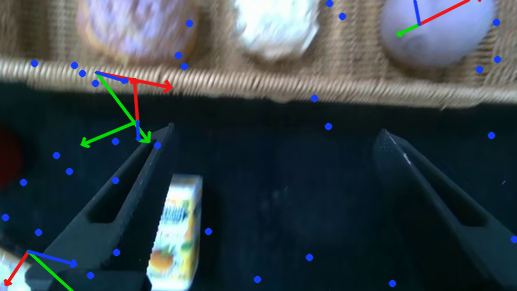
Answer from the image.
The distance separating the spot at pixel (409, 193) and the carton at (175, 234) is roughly 15 cm.
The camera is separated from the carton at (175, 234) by 19 cm.
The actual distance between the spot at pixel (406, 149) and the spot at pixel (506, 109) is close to 21 cm.
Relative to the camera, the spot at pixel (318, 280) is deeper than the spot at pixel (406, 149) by 14 cm.
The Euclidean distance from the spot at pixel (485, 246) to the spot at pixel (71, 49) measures 27 cm.
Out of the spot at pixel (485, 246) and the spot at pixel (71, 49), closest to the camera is the spot at pixel (485, 246).
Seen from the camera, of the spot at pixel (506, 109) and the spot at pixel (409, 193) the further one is the spot at pixel (506, 109).
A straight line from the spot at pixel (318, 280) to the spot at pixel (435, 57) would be 20 cm long.
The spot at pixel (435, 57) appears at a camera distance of 19 cm.
